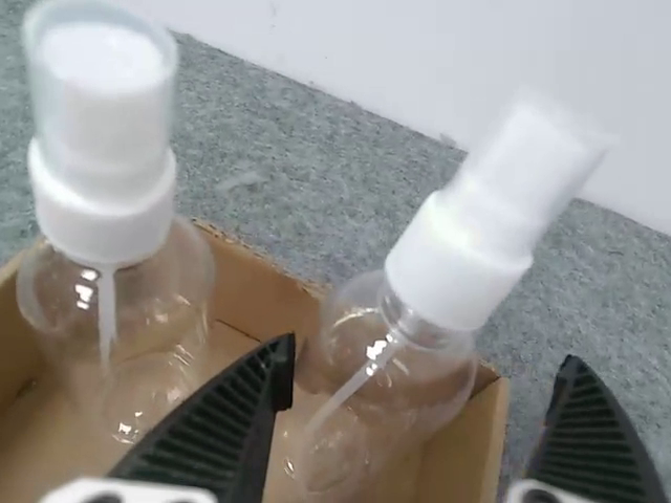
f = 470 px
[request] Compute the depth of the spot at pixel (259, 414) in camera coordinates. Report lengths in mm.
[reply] About 120 mm.
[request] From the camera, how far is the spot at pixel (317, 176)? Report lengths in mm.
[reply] It's roughly 280 mm from the lens.
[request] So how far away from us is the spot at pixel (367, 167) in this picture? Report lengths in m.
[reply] Somewhere near 0.295 m.
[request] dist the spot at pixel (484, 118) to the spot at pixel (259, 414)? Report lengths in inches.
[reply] I'd say 9.8 in.
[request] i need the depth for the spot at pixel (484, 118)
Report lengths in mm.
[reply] The depth is 303 mm.
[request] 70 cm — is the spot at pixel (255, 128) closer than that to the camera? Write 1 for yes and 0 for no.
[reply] 1
